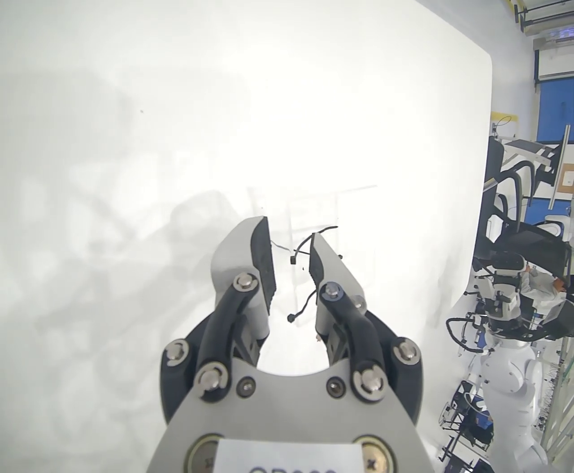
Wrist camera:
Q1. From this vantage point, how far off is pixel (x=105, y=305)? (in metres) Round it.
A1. 0.12 metres

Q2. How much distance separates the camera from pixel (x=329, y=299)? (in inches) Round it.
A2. 3 inches

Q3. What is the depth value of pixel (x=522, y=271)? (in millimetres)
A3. 392 millimetres

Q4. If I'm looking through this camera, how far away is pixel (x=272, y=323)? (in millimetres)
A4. 195 millimetres

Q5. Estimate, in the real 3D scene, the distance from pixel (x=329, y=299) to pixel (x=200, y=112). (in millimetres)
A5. 129 millimetres

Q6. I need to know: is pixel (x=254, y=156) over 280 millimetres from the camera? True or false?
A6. false

